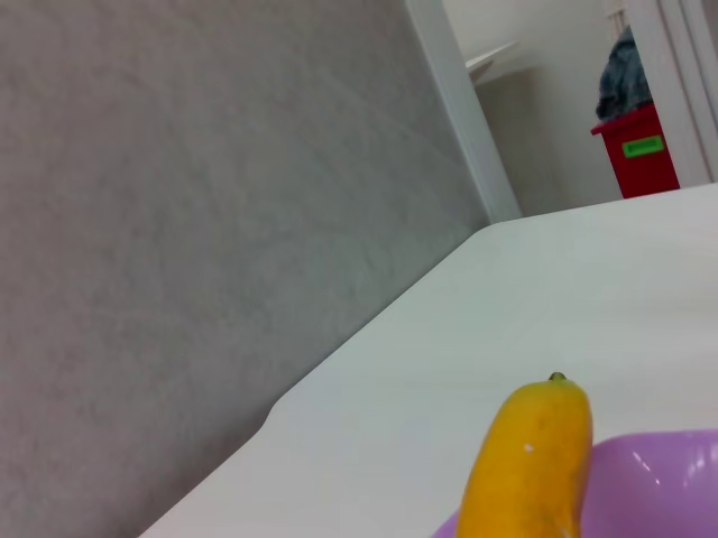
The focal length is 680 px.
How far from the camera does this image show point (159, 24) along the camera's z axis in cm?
58.3

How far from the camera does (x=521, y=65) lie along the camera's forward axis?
2786 millimetres

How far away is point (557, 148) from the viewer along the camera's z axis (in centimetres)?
286.3

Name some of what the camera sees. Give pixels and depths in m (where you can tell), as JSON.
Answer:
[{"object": "red bin", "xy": [638, 151], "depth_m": 2.199}, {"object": "banana", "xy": [527, 465]}]

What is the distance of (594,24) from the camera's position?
100.59 inches

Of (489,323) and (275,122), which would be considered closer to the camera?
(489,323)

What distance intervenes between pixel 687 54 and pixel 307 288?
1491 mm

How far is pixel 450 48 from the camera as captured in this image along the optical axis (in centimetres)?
90.3

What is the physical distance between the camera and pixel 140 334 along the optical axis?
544 millimetres

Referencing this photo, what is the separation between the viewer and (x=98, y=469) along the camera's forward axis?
51.2cm

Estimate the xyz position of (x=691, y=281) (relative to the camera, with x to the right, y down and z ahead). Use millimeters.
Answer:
(257, 7, 521)

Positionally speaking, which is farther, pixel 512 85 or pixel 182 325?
pixel 512 85

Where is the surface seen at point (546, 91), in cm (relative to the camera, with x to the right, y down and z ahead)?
(78.7, -73.0, 277.5)

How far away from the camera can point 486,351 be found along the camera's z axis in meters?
0.554

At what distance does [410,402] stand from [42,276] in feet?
0.938

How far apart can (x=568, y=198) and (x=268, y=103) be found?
8.174 ft

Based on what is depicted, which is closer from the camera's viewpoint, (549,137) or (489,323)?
(489,323)

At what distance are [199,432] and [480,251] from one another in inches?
15.30
